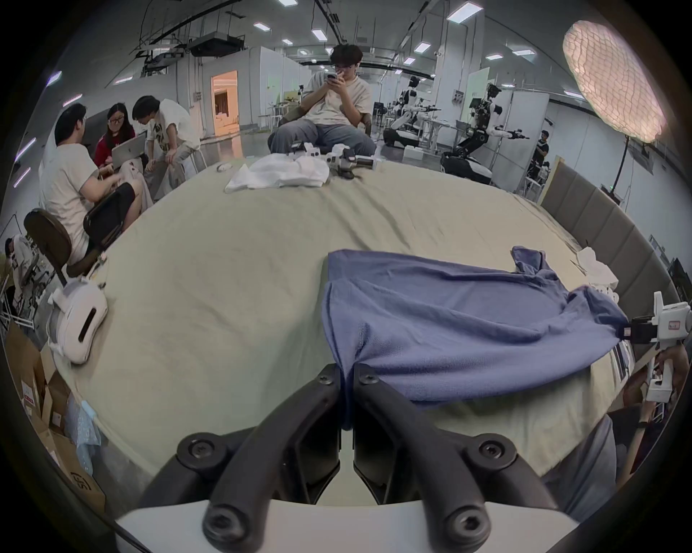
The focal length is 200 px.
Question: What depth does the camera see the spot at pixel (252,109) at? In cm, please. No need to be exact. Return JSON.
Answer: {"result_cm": 444}

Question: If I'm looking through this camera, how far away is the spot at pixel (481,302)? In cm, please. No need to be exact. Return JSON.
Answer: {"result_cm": 27}

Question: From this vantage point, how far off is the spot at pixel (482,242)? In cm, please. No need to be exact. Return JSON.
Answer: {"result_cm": 45}

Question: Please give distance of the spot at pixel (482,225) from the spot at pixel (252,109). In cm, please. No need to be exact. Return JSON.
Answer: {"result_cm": 713}

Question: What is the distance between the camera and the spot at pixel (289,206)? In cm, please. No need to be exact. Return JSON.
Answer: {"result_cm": 48}

